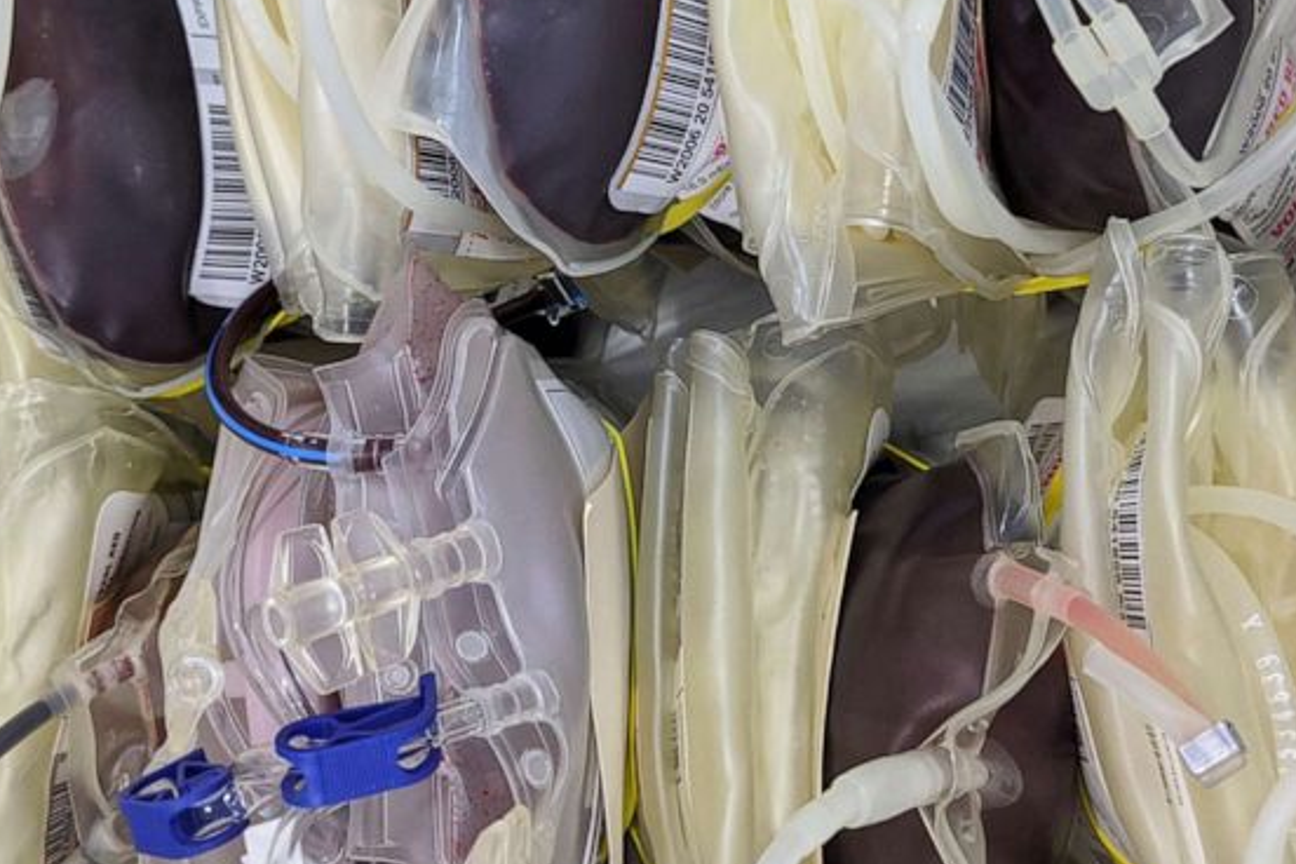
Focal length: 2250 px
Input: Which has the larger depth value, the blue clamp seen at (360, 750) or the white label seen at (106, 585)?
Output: The white label.
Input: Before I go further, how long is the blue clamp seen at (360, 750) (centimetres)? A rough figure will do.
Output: ~3 centimeters.
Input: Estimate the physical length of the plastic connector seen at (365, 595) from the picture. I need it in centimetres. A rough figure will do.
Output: ~4 centimeters.
